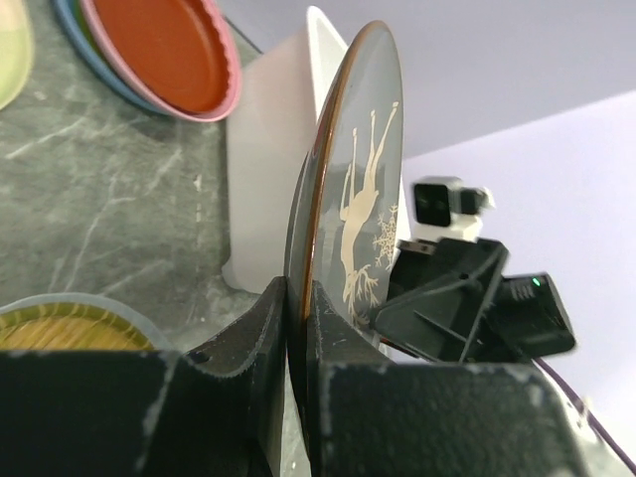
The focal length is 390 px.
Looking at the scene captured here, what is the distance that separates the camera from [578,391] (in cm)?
76.5

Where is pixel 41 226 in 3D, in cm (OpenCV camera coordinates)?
(-21.7, -1.2, 30.3)

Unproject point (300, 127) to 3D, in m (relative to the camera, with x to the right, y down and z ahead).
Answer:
(-0.017, -0.122, 0.418)

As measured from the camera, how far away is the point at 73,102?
348mm

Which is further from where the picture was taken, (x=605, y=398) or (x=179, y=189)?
(x=605, y=398)

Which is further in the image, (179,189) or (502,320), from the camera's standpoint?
(179,189)

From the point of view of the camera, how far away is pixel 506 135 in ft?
3.05

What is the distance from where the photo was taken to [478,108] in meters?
0.85

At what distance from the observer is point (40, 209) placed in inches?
12.00

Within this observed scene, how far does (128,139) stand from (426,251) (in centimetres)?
31.2

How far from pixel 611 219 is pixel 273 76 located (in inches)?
29.51

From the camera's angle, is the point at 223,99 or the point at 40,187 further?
the point at 223,99

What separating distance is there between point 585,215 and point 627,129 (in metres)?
0.20

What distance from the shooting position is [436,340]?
262 mm

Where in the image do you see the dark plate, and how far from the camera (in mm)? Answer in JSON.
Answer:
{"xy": [358, 199], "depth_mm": 205}

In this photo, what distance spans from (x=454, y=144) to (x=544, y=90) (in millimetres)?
232

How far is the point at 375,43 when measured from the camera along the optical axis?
183mm

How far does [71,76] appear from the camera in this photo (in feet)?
1.15
